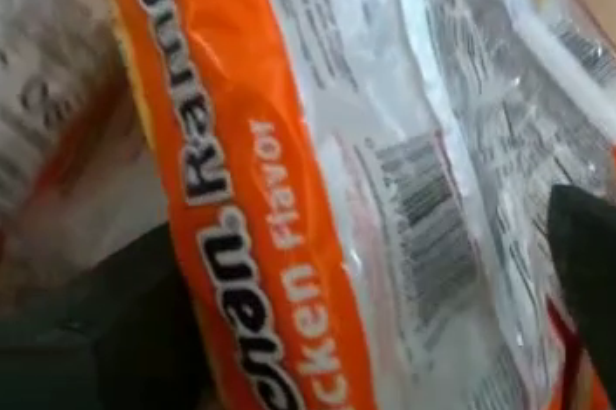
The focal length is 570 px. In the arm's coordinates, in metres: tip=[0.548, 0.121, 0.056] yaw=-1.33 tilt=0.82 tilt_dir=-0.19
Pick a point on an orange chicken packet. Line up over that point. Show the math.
Orange chicken packet: pixel (346, 166)
Going straight down, the gripper lands at: (384, 226)
Offset right in the picture ≈ -0.021 m
Offset up in the picture ≈ 0.001 m
Picture right, in the arm's axes = (cos(yaw), sin(yaw)) = (cos(-1.33), sin(-1.33)) = (0.238, -0.971)
Picture up, in the arm's axes = (-sin(yaw), cos(yaw)) = (0.971, 0.238)
Move = offset right * picture right + offset up * picture up = -0.021 * (0.238, -0.971) + 0.001 * (0.971, 0.238) = (-0.004, 0.021) m
New position = tip + move = (0.548, 0.121) + (-0.004, 0.021) = (0.544, 0.142) m
Distance to move = sqrt((-0.004)^2 + 0.021^2) = 0.021 m
Already lined up (within 0.02 m)? 0.021 >= 0.02, so no
